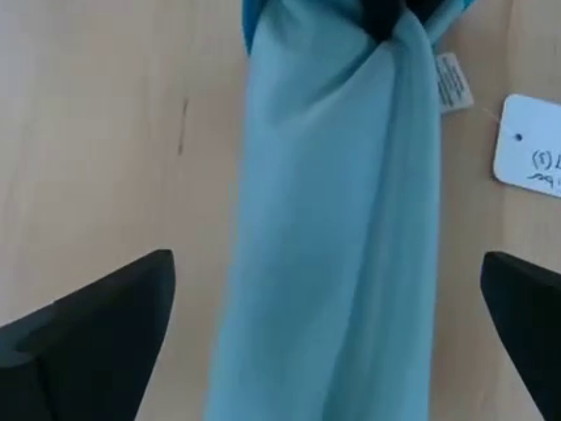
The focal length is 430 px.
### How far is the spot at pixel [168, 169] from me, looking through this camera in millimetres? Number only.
161

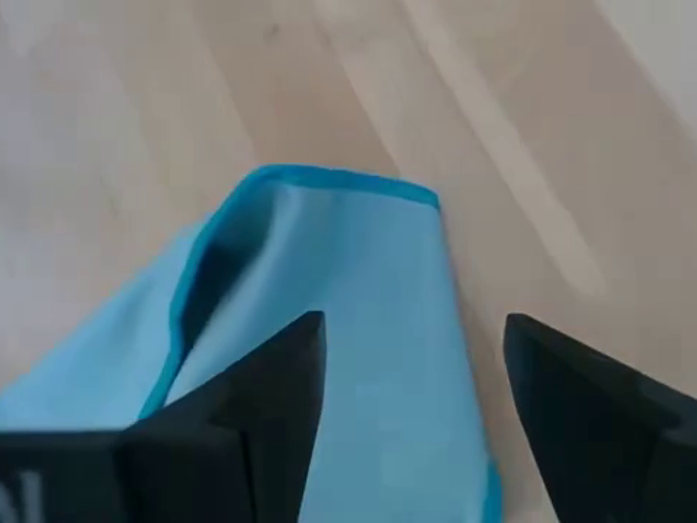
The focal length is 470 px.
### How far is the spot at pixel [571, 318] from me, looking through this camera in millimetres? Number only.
157

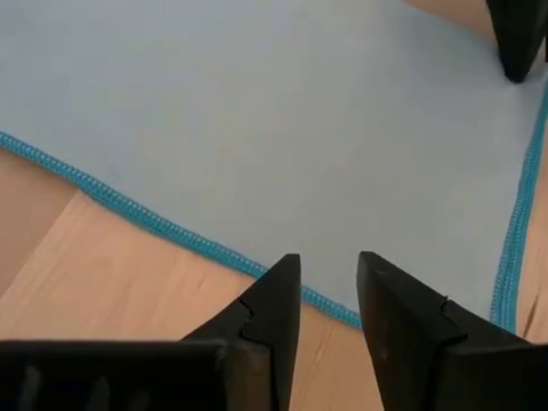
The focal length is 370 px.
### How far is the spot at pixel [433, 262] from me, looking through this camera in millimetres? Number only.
191

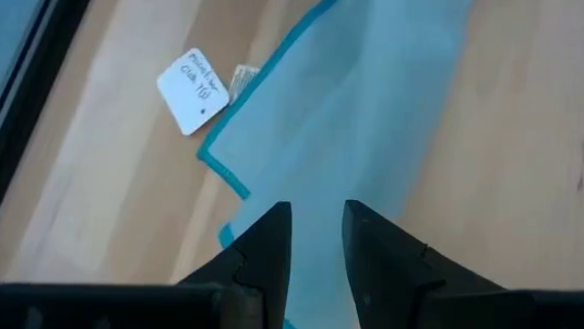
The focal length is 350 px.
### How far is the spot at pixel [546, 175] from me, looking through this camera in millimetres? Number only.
148

